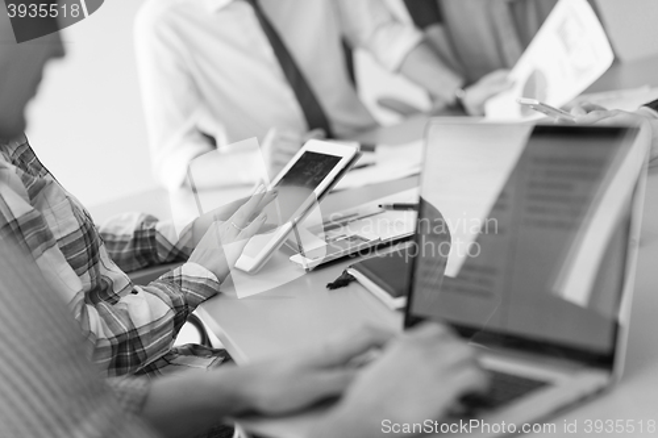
In camera coordinates, the sleeve cuff @ [194, 283] has a depth of 1.29 metres.
In the comparison between the notebook @ [380, 278] and the tablet @ [298, 195], the closer to the camera is the notebook.
From the camera's viewpoint, the closer of the laptop and the white paper @ [386, 166] is the laptop.
